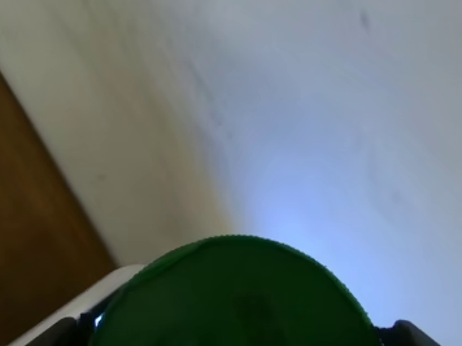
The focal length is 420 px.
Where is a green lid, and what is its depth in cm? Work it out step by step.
Position in the image: (236, 342)
Opposite edges: (96, 331), (373, 330)
Size in the image = sqrt((373 - 96)^2 + (331 - 330)^2) = 277 px
Real size: about 5.4 cm
Depth = focal length * real size / size in the image = 420 * 5.4 / 277 = 8.2 cm
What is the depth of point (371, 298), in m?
0.20
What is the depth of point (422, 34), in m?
0.15
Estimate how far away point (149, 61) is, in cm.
22.3
